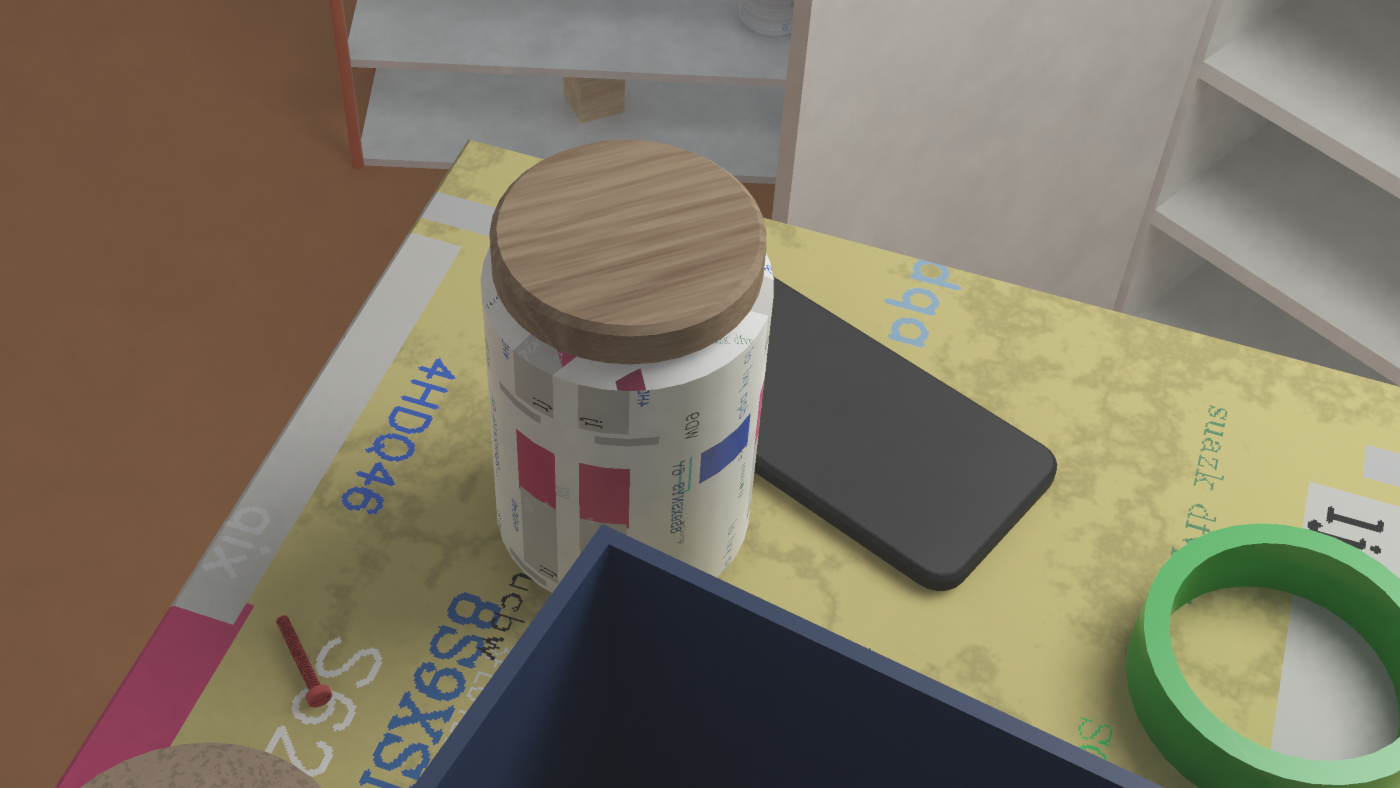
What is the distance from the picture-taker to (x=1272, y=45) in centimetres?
141.0

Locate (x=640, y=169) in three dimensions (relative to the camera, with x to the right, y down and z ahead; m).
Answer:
(-0.017, -0.063, 0.502)

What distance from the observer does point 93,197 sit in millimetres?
1940

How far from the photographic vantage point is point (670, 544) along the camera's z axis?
53.4 cm

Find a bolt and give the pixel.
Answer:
(304, 666)

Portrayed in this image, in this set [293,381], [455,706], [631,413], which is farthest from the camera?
[293,381]

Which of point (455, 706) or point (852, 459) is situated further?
point (852, 459)

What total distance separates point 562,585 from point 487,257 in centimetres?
11.8

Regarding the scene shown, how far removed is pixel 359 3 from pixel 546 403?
5.066 feet

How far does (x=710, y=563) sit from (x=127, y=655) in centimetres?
115.2

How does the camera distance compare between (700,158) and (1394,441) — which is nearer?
(700,158)

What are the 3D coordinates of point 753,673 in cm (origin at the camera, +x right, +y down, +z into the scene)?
(1.3, 6.8, 44.1)

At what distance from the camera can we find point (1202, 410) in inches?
24.70

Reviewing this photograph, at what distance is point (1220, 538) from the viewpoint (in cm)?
56.2

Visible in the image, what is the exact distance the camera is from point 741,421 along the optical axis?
1.683 feet

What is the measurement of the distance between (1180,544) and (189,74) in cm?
171.6

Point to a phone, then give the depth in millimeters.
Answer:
[889,447], 600 millimeters

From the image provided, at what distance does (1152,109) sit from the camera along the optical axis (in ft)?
4.611

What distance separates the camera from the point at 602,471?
1.650ft
